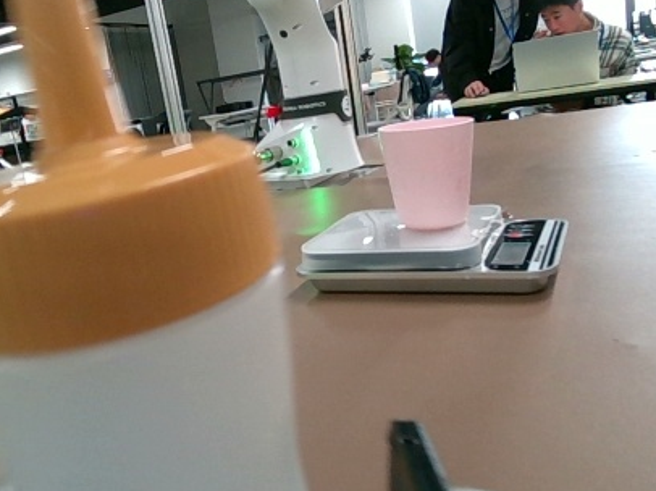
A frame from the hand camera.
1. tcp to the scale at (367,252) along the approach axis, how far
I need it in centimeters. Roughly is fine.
Roughly 32cm ahead of the tips.
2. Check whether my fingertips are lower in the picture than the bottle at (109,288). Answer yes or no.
Yes.
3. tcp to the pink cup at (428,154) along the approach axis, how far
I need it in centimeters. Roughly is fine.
Roughly 32cm ahead of the tips.
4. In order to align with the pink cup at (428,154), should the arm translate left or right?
Right.
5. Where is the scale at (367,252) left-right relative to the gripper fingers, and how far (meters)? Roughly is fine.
Around 0.08m right.
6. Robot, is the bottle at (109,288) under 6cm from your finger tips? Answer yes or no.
No.
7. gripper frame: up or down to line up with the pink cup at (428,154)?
Move the gripper up.
